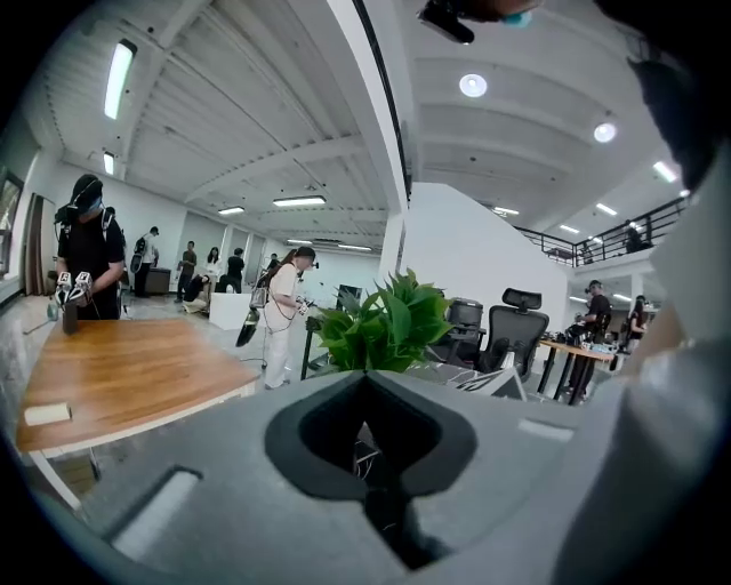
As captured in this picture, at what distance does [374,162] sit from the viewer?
168.8 centimetres

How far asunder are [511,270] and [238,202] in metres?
6.722

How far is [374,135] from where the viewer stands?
1.283 metres

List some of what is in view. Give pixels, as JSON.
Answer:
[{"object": "person", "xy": [88, 246]}, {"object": "wooden desk", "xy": [114, 373]}]

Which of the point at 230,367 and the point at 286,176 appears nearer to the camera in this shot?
the point at 230,367

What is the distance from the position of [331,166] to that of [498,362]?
313.4 cm

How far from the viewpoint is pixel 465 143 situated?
3.901 metres

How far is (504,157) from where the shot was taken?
149.39 inches

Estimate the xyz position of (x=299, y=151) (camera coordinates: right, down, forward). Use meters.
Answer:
(-0.853, -1.807, 1.801)

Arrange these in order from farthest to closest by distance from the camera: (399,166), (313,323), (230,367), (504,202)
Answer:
1. (504,202)
2. (399,166)
3. (313,323)
4. (230,367)

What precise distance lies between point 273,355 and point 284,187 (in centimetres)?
304.5

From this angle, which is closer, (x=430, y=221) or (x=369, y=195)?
(x=369, y=195)

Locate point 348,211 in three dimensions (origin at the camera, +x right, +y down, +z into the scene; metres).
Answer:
(-0.381, -1.800, 3.737)

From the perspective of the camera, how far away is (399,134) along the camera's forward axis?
2.383 m

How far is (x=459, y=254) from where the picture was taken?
11.102 ft

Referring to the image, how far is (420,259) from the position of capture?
3610 millimetres

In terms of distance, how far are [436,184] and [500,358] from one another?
401.8 centimetres

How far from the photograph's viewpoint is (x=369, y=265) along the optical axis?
5.627 metres
